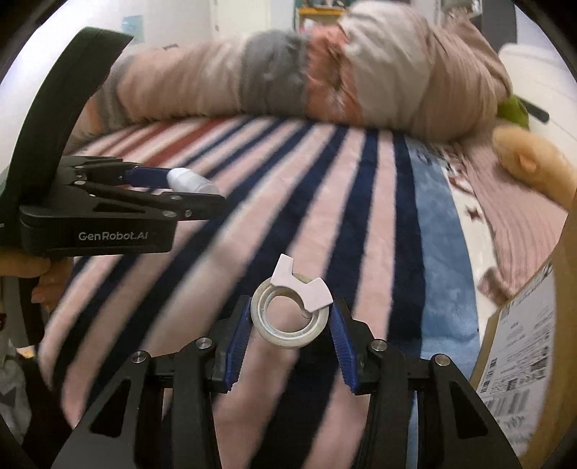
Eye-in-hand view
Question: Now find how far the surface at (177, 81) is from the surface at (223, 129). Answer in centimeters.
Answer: Roughly 20.7cm.

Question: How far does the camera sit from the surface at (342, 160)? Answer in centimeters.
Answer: Roughly 32.2cm from the viewpoint.

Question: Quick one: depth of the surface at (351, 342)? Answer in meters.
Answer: It's roughly 0.081m from the lens.

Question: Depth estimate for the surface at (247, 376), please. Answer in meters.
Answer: I'd say 0.129m.

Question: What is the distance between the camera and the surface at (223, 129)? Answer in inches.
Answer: Approximately 16.6in.

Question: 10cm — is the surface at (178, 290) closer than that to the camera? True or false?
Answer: false

